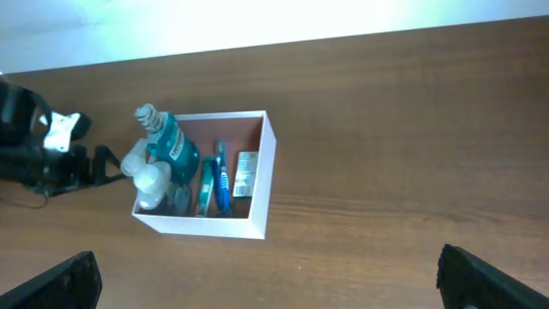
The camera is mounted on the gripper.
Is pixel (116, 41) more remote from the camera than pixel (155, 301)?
Yes
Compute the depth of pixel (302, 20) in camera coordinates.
About 713 mm
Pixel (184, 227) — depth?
About 516 mm
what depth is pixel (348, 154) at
About 583 mm
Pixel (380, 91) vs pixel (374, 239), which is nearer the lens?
Pixel (374, 239)
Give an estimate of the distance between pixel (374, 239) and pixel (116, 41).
About 757 mm
